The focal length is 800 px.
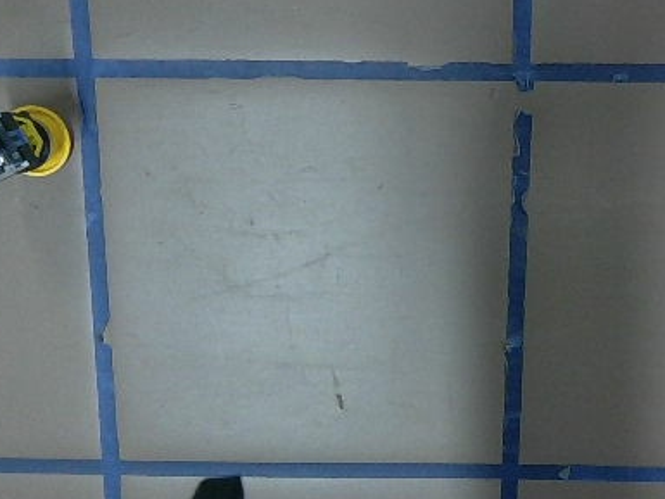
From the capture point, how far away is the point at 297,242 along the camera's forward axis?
18.30 inches

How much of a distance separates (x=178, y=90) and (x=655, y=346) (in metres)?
0.310

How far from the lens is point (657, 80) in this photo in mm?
419

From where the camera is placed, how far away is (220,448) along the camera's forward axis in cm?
50.2

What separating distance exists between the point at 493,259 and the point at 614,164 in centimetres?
8.7

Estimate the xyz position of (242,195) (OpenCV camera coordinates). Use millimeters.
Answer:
(-50, -31, 461)

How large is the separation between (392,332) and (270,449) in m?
0.106

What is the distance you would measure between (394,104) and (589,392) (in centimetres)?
20.6

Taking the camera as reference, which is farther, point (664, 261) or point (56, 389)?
point (56, 389)

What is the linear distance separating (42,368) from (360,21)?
277 millimetres

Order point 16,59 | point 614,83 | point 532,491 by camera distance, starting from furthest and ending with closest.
point 532,491
point 16,59
point 614,83

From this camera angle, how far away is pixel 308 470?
1.640 feet

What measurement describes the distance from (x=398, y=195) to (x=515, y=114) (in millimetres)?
80

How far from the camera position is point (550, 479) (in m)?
0.485

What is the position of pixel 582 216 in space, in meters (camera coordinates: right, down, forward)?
(0.142, -0.018, 0.442)

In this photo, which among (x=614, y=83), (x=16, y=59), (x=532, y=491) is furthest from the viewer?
(x=532, y=491)

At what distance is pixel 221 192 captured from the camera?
1.516ft

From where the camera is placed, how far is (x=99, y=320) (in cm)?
49.0

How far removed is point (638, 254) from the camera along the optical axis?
1.458 feet

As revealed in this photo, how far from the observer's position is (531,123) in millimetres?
433

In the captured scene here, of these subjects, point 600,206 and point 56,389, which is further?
point 56,389

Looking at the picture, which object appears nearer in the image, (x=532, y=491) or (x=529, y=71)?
(x=529, y=71)

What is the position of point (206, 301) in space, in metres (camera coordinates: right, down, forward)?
(-0.073, 0.030, 0.480)
